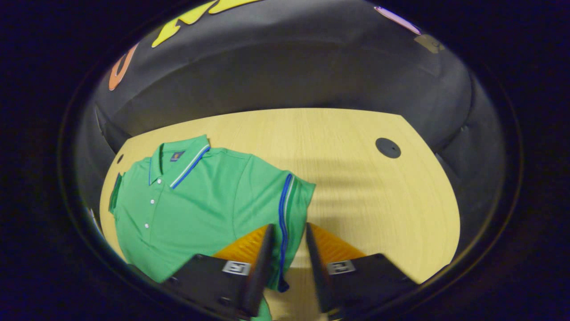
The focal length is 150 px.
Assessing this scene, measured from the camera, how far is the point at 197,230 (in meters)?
0.129

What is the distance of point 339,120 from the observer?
262 millimetres

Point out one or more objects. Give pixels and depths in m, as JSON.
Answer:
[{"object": "green shirt", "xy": [200, 205], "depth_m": 0.153}, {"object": "sleeve", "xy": [289, 201], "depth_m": 0.158}, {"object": "bench", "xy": [356, 187], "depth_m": 0.164}]

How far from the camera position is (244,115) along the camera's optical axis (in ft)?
0.979

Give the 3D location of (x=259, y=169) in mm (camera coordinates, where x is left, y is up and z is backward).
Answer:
(36, -8, -193)

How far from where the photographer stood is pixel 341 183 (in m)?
0.170

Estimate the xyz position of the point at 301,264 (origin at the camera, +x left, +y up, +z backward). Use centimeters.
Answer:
(-1.5, -11.5, -11.0)

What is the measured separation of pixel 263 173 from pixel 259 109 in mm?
208

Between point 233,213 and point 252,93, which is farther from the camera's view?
point 252,93

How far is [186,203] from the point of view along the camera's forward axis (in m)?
0.152

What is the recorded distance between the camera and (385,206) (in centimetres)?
14.1

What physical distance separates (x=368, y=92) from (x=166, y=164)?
1.538ft

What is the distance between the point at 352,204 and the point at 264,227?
0.339ft

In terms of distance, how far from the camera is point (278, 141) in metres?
0.228

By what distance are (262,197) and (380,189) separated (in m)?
0.155

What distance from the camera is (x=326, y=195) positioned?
0.161 meters

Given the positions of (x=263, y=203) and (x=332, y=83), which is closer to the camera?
(x=263, y=203)

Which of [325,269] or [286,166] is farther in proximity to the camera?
[286,166]
